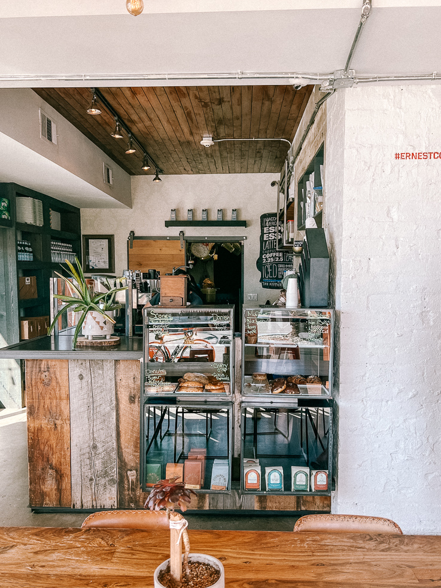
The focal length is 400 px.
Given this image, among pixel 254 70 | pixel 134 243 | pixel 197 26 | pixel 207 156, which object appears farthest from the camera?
pixel 134 243

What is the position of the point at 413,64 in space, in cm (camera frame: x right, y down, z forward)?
(104, -123, 214)

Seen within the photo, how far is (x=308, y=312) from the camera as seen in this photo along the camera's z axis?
2.33 meters

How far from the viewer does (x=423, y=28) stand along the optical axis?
183cm

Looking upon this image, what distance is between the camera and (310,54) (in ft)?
6.73

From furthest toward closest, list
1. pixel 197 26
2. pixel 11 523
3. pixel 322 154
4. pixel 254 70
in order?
1. pixel 322 154
2. pixel 11 523
3. pixel 254 70
4. pixel 197 26

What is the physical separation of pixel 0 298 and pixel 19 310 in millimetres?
252

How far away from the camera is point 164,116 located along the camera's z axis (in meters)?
4.24

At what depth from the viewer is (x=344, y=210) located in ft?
7.74

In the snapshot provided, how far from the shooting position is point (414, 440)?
2.36 m

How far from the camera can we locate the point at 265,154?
18.5 ft

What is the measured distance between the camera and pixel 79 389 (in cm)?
269

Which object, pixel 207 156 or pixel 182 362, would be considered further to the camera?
pixel 207 156

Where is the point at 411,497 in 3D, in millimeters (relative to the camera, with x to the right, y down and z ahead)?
(1161, 1241, 2365)

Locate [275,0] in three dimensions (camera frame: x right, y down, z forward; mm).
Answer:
(233, -1238, 1702)

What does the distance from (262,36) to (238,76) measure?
0.34 meters

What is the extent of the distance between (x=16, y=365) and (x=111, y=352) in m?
3.01

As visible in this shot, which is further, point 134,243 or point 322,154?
point 134,243

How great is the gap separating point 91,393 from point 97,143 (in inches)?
144

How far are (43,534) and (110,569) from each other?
279 mm

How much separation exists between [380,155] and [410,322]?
100 centimetres

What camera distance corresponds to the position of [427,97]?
2298 millimetres

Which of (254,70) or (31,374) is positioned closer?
(254,70)
